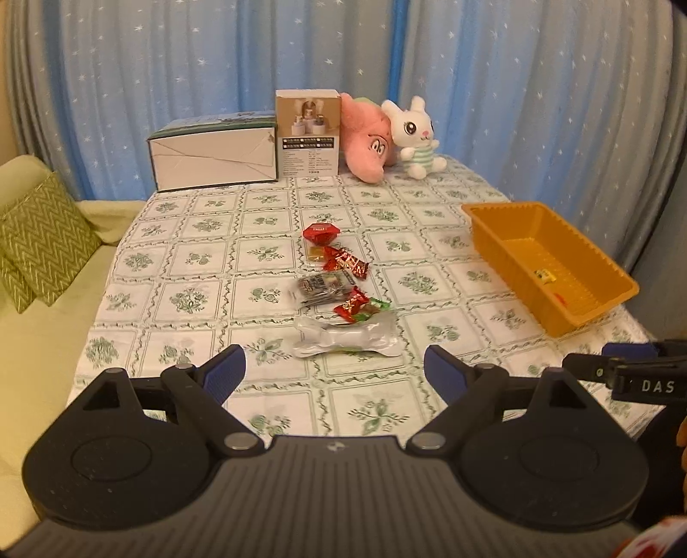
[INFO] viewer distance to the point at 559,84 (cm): 70.4
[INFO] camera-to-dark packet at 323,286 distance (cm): 38.7
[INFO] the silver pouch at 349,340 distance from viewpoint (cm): 32.9
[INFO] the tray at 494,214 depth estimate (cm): 50.1
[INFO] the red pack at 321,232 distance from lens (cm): 45.1
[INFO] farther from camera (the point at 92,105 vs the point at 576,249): point at 92,105
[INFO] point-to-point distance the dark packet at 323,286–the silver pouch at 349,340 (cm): 8.4
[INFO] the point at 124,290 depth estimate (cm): 38.4
